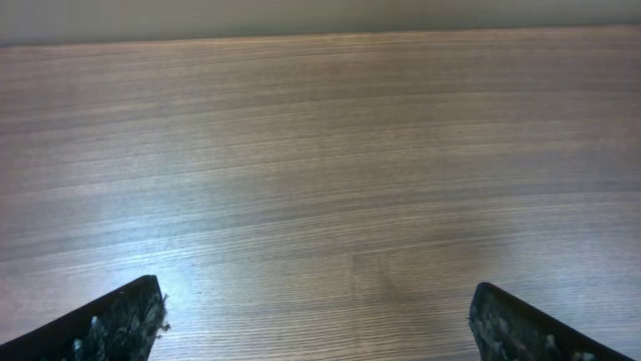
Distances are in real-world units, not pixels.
A straight line from pixel (324, 236) to pixel (368, 220) would be 5.1 cm long.
Pixel (453, 36) and pixel (533, 224) sit about 25.6 cm from each other.
The distance between the camera and pixel (186, 146) comes out to 37.1 cm.
Pixel (533, 224) has a depth from the camera of 35.6 cm.
Of pixel (453, 36) and pixel (61, 238), the camera is closer to pixel (61, 238).
The range from the camera to pixel (413, 126) is 38.7 cm.
The depth of pixel (324, 236) is 34.5 cm.
Pixel (368, 220) sits 35.2 cm from the camera.
